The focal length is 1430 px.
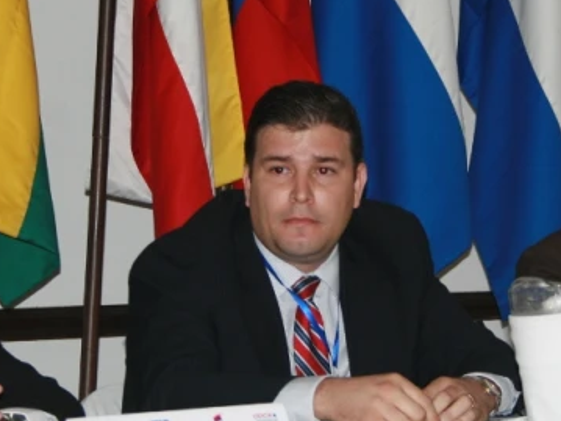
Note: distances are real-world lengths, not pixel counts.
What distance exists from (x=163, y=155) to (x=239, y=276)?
3.63ft

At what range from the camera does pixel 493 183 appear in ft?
15.1

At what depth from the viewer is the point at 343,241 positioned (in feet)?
10.8

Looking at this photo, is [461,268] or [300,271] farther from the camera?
[461,268]

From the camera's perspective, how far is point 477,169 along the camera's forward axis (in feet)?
15.2

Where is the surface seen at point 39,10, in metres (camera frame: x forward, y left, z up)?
(4.47, 0.75, 0.62)

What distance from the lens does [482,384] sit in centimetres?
281

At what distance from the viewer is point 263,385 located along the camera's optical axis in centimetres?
259

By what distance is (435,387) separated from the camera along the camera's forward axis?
260 cm

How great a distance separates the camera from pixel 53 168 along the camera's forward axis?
4.49 m

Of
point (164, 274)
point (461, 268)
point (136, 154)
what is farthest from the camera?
point (461, 268)

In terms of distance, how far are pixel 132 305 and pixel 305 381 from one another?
2.08 feet

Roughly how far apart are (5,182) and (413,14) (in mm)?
1360

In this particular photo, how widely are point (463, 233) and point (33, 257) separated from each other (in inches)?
51.9

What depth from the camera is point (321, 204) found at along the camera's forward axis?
10.00 ft

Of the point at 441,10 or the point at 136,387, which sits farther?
the point at 441,10

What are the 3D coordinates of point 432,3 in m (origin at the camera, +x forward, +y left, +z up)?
(4.43, -0.47, 0.64)

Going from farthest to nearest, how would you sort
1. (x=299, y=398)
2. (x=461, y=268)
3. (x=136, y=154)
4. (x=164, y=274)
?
(x=461, y=268) → (x=136, y=154) → (x=164, y=274) → (x=299, y=398)

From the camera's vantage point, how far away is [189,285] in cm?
298

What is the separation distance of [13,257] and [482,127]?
155cm

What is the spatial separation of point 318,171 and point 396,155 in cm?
136

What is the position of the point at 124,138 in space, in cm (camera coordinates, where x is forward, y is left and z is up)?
(434, 47, 22)
